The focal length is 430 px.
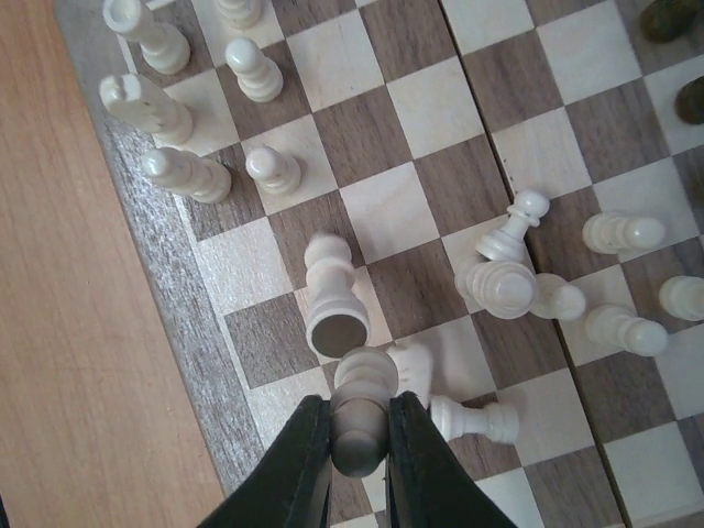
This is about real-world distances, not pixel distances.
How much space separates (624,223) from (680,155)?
45mm

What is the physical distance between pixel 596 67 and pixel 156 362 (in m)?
0.218

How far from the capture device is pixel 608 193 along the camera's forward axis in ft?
0.512

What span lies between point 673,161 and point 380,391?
0.144 metres

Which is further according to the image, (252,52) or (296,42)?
(296,42)

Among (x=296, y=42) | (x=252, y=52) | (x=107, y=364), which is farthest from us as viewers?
(x=107, y=364)

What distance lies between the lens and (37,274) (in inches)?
7.88

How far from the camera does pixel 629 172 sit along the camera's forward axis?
6.12 inches

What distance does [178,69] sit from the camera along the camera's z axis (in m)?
0.166

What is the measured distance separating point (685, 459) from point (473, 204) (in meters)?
0.121

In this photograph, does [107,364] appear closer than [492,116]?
No

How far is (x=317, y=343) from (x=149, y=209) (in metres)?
0.097

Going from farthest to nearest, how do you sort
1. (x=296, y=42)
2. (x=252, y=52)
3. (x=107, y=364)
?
(x=107, y=364) → (x=296, y=42) → (x=252, y=52)

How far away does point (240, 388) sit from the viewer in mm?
169

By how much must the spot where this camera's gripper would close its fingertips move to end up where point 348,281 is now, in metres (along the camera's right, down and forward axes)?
(-0.002, -0.028, 0.045)

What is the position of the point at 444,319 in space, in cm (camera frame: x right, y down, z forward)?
(3.5, 2.1, 16.2)

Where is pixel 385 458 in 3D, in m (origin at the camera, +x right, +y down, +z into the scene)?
(0.006, 0.037, 0.082)

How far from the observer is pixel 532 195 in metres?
0.144

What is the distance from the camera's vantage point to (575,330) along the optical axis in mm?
158

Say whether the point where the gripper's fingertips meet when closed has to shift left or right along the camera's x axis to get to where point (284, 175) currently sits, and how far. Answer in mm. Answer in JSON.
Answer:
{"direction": "left", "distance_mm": 25}

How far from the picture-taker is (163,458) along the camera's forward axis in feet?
0.650

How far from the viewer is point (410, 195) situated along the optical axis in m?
0.161

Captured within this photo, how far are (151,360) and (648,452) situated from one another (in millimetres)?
207

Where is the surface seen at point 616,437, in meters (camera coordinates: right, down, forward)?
(0.098, 0.064, 0.158)

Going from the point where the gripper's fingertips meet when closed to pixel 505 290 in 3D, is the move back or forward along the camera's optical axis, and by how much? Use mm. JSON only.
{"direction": "forward", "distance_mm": 18}

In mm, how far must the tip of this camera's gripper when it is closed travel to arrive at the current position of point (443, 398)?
68
